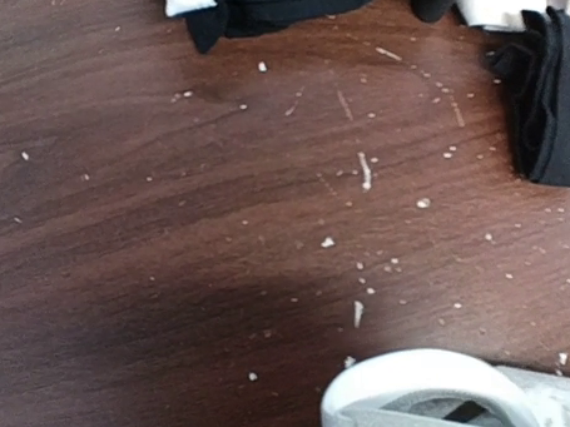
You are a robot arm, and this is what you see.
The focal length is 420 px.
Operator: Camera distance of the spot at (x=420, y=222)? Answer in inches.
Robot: Maybe 6.6 inches.
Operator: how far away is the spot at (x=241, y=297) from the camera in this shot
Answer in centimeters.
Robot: I'd say 15.2 centimeters.
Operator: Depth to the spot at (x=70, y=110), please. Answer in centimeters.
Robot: Estimated at 16.2 centimeters.
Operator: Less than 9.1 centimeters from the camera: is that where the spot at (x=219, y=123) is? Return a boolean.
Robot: False
